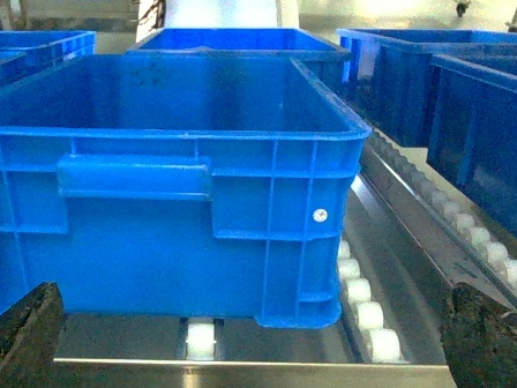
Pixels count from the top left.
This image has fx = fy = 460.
Q: how much to nudge the hand left or right for the crate at (177, 185)
A: 1.2 inches to the left, approximately.
Q: Could you estimate how far the crate at (177, 185) is from the camera?
A: It's about 12.1 inches away.
